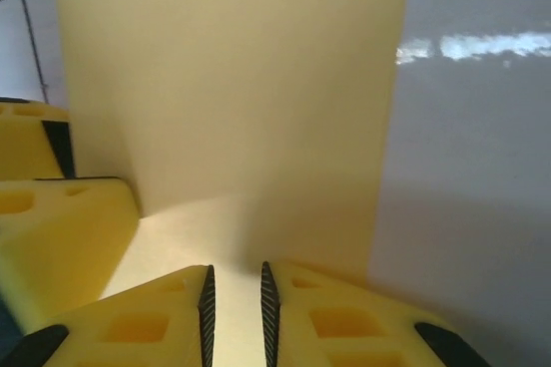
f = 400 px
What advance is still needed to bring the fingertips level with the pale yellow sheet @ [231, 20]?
roughly 1.9 cm
